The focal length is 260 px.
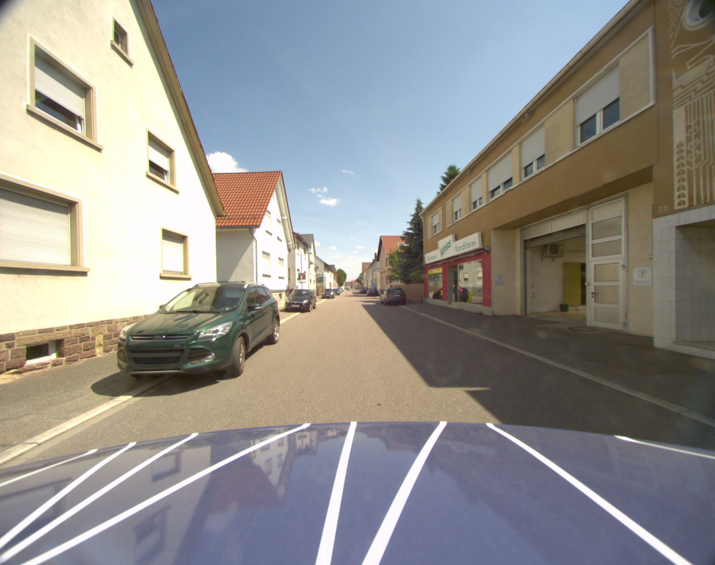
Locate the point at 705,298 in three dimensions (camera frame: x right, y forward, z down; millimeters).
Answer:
(6868, 5330, 318)

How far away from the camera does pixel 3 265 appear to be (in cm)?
440

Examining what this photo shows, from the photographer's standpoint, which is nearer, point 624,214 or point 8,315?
point 8,315

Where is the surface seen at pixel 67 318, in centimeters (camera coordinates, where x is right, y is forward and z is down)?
(-584, 520, 73)

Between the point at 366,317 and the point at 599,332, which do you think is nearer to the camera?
the point at 599,332

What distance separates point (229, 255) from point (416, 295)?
55.0 ft

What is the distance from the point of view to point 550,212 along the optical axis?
29.5 ft

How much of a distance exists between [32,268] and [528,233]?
15029mm

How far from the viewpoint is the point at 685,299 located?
5.36 m

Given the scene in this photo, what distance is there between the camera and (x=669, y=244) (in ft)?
18.0

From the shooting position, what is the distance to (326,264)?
208 feet

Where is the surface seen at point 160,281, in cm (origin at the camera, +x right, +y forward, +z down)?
(-583, 774, -2)

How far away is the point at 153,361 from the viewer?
3.63 m

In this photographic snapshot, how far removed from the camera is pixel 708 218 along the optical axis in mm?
4931

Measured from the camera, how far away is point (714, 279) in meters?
5.33

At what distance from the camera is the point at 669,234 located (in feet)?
18.1

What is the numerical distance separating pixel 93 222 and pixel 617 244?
43.7ft

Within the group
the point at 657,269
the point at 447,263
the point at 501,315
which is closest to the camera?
the point at 657,269

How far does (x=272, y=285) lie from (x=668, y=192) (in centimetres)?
1766

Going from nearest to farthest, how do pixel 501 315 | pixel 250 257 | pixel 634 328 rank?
1. pixel 634 328
2. pixel 501 315
3. pixel 250 257

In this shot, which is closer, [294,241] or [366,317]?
[366,317]

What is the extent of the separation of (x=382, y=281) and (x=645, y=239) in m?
42.1

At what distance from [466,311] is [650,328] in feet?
26.3
